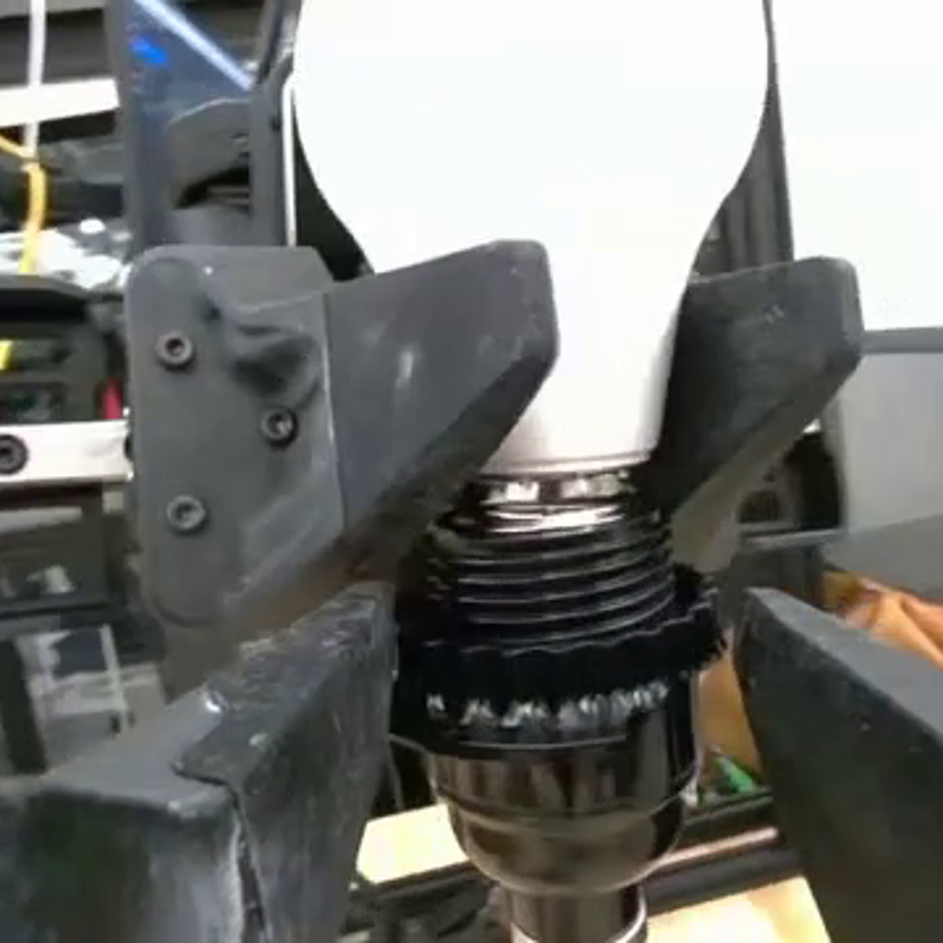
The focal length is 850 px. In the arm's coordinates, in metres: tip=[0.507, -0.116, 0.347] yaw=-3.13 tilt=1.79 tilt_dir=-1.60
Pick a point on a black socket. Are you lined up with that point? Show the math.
Black socket: at (543, 687)
Going straight down, the gripper lands at: (544, 626)
Error right in the image ≈ -0.001 m
Error up in the image ≈ -0.005 m
Image right, in the arm's axes = (cos(yaw), sin(yaw)) = (cos(-3.13), sin(-3.13)) = (-1.000, -0.012)
Image up, in the arm's axes = (-sin(yaw), cos(yaw)) = (0.012, -1.000)
Move = error right * image right + error up * image up = -0.001 * (-1.000, -0.012) + (-0.005) * (0.012, -1.000) = (0.001, 0.005) m
New position = tip + move = (0.507, -0.116) + (0.001, 0.005) = (0.508, -0.111) m
Distance to move = sqrt(0.001^2 + 0.005^2) = 0.005 m
Lined up (within 0.02 m)? 0.005 < 0.02, so yes
